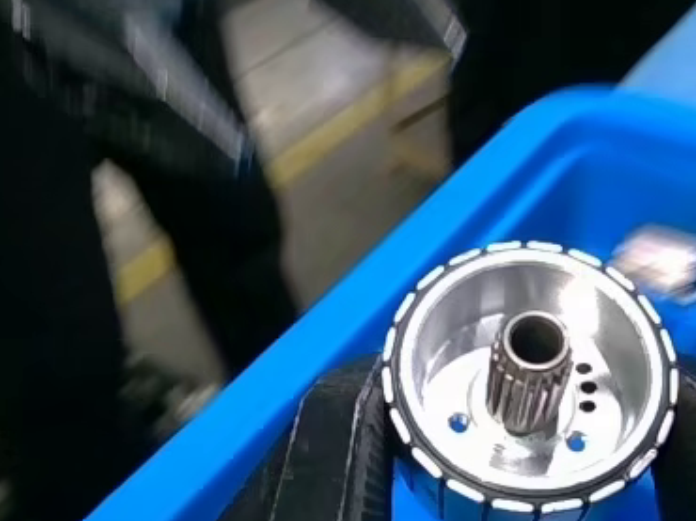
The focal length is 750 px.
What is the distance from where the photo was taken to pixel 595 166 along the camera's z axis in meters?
0.201

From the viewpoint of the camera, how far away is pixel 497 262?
3.76 inches

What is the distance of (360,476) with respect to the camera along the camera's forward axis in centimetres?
7.1

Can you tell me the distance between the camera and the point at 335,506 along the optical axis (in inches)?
2.63

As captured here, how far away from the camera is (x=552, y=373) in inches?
3.23

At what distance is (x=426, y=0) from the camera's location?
183 millimetres

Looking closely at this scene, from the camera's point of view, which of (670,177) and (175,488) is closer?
(175,488)

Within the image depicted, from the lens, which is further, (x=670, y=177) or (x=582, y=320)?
(x=670, y=177)

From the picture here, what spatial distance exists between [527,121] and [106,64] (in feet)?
0.391

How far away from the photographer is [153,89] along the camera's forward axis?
0.131 meters

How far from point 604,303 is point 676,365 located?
0.012 metres

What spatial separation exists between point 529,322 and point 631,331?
0.042 ft

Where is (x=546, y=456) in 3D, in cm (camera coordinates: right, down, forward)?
(2.4, 2.3, 8.5)

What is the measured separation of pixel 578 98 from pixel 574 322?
0.429 feet

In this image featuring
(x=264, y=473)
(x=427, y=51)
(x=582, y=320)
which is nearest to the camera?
(x=264, y=473)

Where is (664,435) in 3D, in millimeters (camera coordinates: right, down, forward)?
(35, 20, 78)

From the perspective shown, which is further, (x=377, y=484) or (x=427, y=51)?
(x=427, y=51)

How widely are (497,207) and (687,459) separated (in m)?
0.122

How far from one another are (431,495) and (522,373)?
1.8 cm

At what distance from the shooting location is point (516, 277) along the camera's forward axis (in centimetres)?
9.6

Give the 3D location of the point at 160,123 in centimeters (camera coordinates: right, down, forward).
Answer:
(-3.2, -2.4, 13.4)

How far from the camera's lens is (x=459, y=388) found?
0.094 m

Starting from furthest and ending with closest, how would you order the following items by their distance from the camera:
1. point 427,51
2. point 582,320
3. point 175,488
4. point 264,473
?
1. point 427,51
2. point 175,488
3. point 582,320
4. point 264,473
